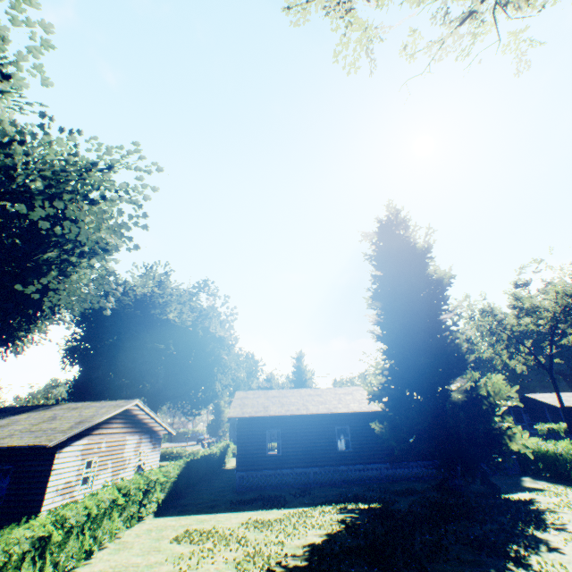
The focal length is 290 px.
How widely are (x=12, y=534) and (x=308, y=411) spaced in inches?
621

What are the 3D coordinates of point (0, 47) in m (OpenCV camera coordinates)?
(-13.78, -11.49, 13.80)

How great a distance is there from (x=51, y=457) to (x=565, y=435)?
50227 mm

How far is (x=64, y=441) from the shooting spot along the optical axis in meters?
14.4

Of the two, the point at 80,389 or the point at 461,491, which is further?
the point at 80,389

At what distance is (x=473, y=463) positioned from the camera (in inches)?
618

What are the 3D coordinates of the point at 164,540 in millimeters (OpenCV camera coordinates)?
(-4807, 10092, 11352)

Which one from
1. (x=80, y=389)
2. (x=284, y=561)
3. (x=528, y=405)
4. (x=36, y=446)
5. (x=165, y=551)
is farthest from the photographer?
(x=528, y=405)

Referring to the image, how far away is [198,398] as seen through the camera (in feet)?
128

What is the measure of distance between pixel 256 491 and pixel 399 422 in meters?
10.5

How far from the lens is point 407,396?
18578 millimetres

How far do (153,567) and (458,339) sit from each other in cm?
1864

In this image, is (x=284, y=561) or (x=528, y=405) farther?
(x=528, y=405)

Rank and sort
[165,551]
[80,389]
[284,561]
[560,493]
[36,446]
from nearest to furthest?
[284,561] → [165,551] → [36,446] → [560,493] → [80,389]

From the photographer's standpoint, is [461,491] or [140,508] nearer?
[140,508]

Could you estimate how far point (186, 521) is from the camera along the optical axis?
13469 millimetres

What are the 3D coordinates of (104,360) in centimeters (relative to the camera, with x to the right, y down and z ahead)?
(-2357, 967, 3706)

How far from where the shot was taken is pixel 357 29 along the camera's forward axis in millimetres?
7516

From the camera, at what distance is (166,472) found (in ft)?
54.3

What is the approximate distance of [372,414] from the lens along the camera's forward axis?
21422mm

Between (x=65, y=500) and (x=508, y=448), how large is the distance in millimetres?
23432

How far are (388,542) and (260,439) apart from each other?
455 inches

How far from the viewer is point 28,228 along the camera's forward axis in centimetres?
1311
